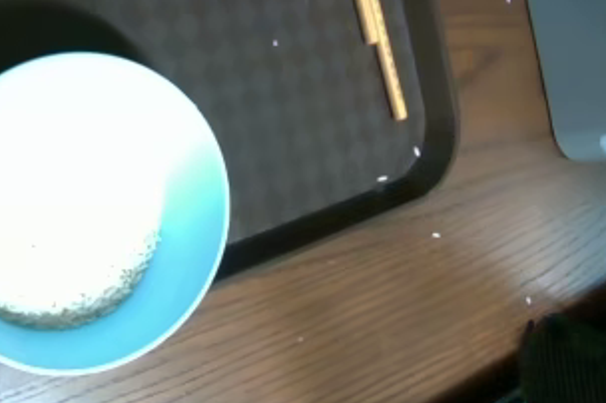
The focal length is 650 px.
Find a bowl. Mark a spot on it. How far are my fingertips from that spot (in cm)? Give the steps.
Where the fingertips would meet: pixel (215, 348), depth ≈ 9.5 cm
Bowl: pixel (78, 126), depth ≈ 27.2 cm
Ahead = object depth − fingertip depth = 27.2 − 9.5 = 17.7 cm
Right of the fingertips ≈ -5.9 cm
Down from the fingertips ≈ -3.0 cm
Straight-line distance = √(ahead² + right² + down²) = √(17.7² + (-5.9)² + (-3.0)²) = 18.9 cm
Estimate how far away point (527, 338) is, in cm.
43.7
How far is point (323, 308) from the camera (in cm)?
35.4
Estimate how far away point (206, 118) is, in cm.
32.1
